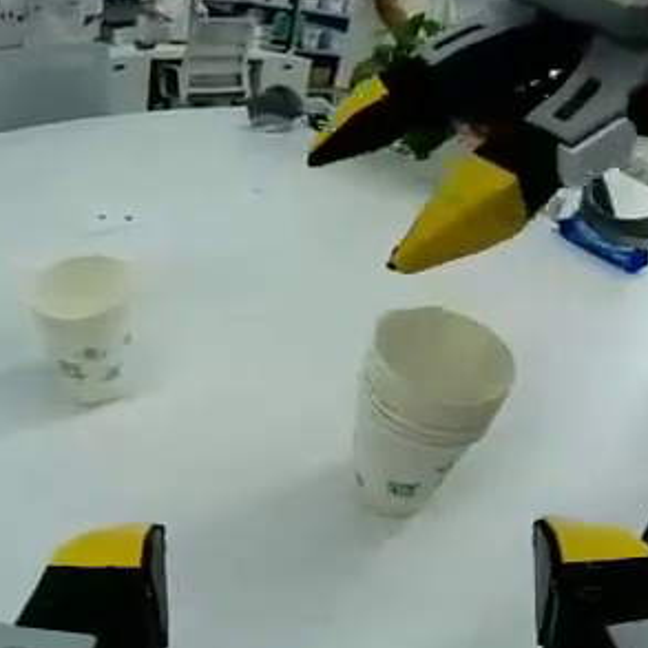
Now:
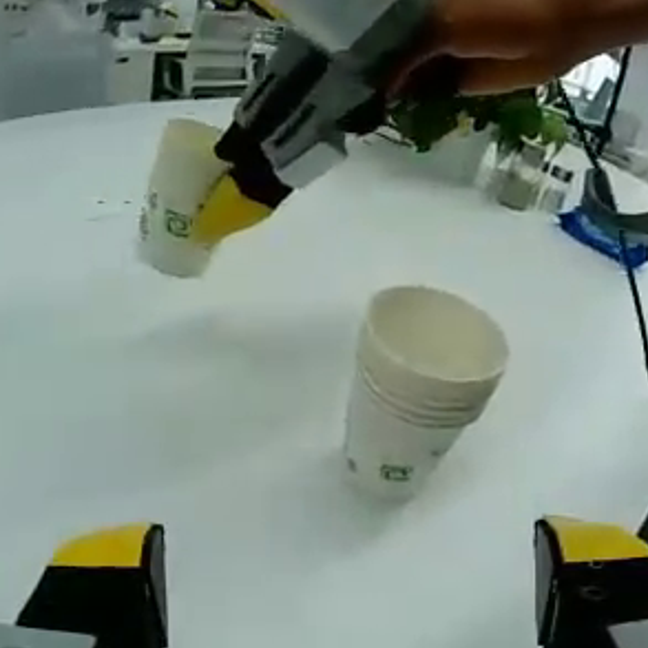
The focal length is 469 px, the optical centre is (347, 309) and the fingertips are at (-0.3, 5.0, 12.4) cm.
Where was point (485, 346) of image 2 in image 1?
[492, 365]
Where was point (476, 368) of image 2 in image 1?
[483, 388]
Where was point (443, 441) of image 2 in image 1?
[449, 458]
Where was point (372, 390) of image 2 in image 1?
[379, 410]
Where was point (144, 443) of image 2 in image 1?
[149, 459]
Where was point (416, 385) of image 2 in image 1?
[423, 406]
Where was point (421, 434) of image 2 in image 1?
[427, 453]
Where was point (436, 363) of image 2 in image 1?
[443, 384]
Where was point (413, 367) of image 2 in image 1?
[419, 389]
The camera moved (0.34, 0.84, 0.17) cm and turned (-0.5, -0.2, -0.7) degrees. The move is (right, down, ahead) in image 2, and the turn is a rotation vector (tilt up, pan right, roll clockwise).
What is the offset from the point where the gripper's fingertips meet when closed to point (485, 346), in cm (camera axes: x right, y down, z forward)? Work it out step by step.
Same point in image 1: (492, 365)
Lens distortion: small
Corrected for the turn = (492, 365) rotated by (0.5, 0.2, 0.7) degrees = (493, 363)
Shift in y = 363 - 346 = 17 px
Pixels from centre = 363 - 309 = 54 px
Depth = (focal length * move down - pixels from centre * move ahead) / shift = (469 * 0.84 - 54 * 0.17) / 17 = (393.96 - 9.18) / 17 = 384.78 / 17 = 22.6 cm
Right of the camera ~ 6.9 cm
Down from the camera ~ 1.8 cm
Offset = (right, down, depth) - fingertips = (6.9, 1.8, 22.6) - (-0.3, 5.0, 12.4) = (7.2, -3.2, 10.2) cm
Would the fingertips close on that exact spot? no
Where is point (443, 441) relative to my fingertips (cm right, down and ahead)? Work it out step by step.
Same point in image 1: (449, 458)
Lens distortion: too large to triangulate
Depth by eye ~ 22.9 cm
Right of the camera ~ 4.9 cm
Down from the camera ~ 6.7 cm
Offset = (right, down, depth) - fingertips = (4.9, 6.7, 22.9) - (-0.3, 5.0, 12.4) = (5.2, 1.7, 10.5) cm
Would the fingertips close on that exact spot? no
